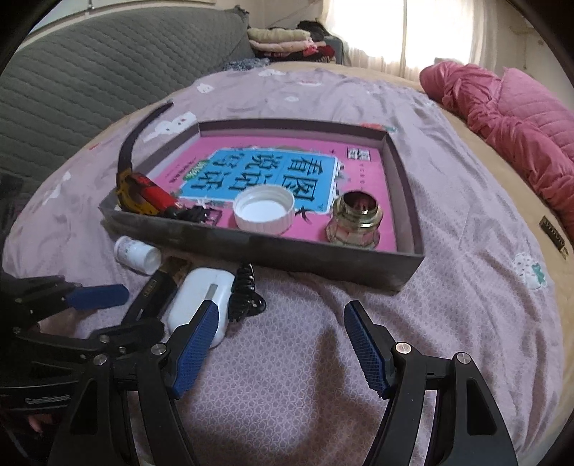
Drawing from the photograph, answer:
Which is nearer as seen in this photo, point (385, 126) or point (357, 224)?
point (357, 224)

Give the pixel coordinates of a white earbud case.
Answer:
(201, 297)

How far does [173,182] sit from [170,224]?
0.386ft

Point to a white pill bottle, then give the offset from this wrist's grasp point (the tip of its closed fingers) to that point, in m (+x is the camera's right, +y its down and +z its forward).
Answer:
(136,255), offset (-0.127, -0.028, 0.031)

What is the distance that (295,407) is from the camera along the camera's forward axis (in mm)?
102

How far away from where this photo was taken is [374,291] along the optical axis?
0.144m

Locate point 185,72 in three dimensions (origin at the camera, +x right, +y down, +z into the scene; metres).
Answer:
(-0.499, -0.883, 0.787)

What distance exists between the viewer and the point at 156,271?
15.4 cm

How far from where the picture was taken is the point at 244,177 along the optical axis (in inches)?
9.09

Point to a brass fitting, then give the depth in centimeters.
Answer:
(355, 218), 14.1 centimeters

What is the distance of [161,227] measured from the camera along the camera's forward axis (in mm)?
159

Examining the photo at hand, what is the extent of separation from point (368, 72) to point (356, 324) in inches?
60.45

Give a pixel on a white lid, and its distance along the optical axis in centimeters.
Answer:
(263, 211), 18.1 centimeters

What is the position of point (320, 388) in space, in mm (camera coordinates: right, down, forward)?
(22, 84, 110)

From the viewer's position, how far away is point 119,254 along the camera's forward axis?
6.43 inches

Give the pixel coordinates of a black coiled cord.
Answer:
(245, 290)

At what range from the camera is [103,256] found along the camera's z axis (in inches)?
6.76

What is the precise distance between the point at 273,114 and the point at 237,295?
15.37 inches

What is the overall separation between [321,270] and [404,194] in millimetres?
107

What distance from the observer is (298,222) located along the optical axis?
0.183 meters

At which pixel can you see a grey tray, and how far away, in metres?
(272, 251), 0.145 metres

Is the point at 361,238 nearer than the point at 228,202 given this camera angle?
Yes

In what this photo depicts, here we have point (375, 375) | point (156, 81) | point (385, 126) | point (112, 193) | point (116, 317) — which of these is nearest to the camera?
point (375, 375)
